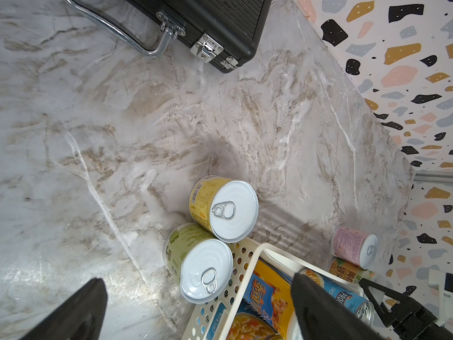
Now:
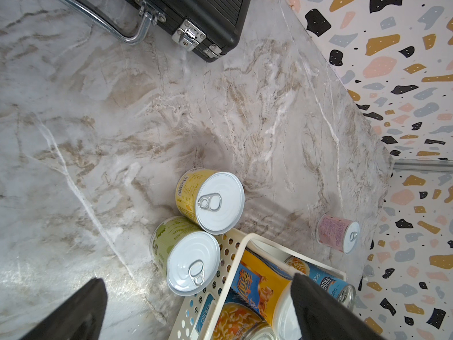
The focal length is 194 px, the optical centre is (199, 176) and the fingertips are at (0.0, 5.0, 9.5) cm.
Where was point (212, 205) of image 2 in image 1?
[226, 214]
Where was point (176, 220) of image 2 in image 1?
[189, 227]
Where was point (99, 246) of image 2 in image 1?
[115, 249]
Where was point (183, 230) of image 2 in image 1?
[197, 237]
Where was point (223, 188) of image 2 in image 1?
[237, 196]
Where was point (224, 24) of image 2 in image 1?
[242, 38]
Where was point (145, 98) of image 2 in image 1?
[163, 108]
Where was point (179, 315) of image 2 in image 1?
[189, 322]
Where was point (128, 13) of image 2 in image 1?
[150, 28]
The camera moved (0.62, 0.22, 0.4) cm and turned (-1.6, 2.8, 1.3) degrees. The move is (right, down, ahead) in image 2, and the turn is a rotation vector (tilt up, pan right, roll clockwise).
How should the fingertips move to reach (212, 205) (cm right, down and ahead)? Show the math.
Match in image 1: (226, 214)
Lens distortion: small
Corrected for the turn = (226, 214) rotated by (1.6, -2.8, -1.3) degrees = (217, 208)
Parallax in x = 217 - 212 = 5 px, too small to triangulate
Estimated depth ~ 23.7 cm
Right of the camera ~ 1.7 cm
Down from the camera ~ 3.3 cm
From the fingertips = (right, down, depth) - fingertips = (1.7, 3.3, 23.7) - (0.0, 5.0, 9.5) = (1.7, -1.7, 14.2) cm
Between the fingers? no
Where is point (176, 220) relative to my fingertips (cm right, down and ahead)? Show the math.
Match in image 1: (189, 227)
Lens distortion: small
Corrected for the turn = (189, 227) rotated by (1.6, -2.8, -1.3) degrees = (181, 222)
Parallax in x = 181 - 176 = 5 px, too small to triangulate
Estimated depth ~ 26.2 cm
Right of the camera ~ -3.0 cm
Down from the camera ~ 5.5 cm
From the fingertips = (right, down, depth) - fingertips = (-3.0, 5.5, 26.2) - (0.0, 5.0, 9.5) = (-3.0, 0.5, 16.7) cm
Between the fingers? no
